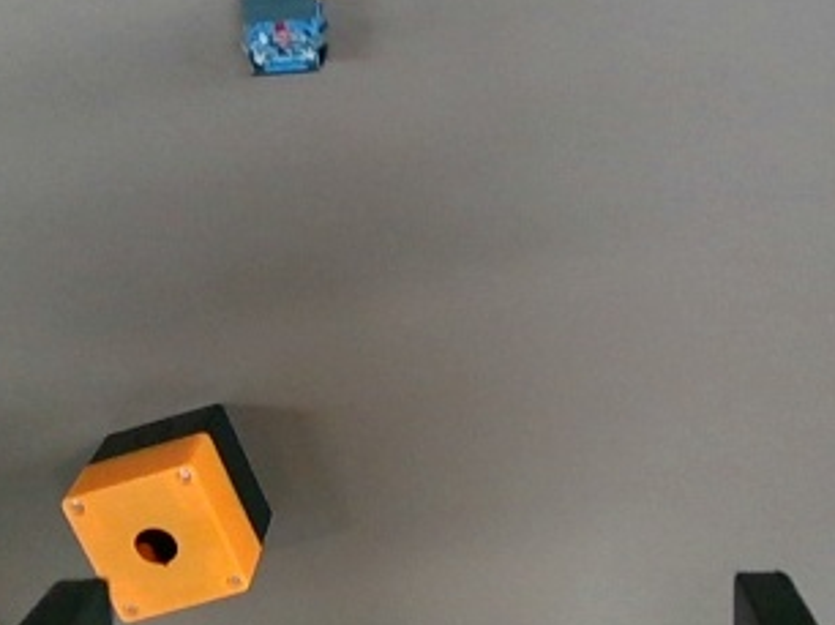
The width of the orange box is 9.1 centimetres.
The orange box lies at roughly 52.3 centimetres from the camera.
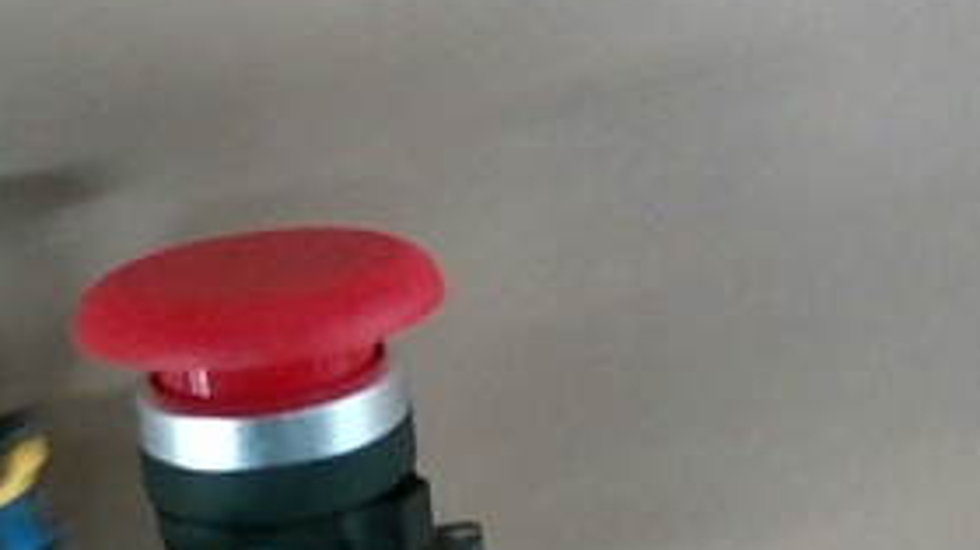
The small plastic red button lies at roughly 13.5 centimetres from the camera.
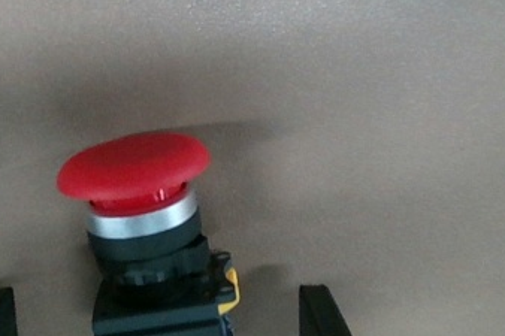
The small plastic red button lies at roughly 14.1 centimetres from the camera.
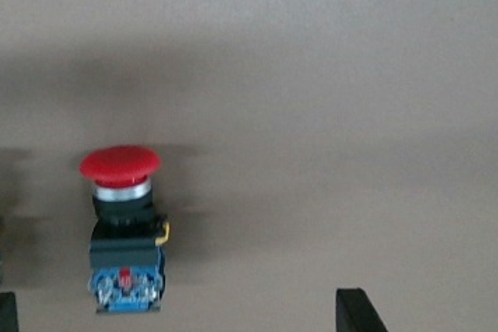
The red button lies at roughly 25.9 centimetres from the camera.
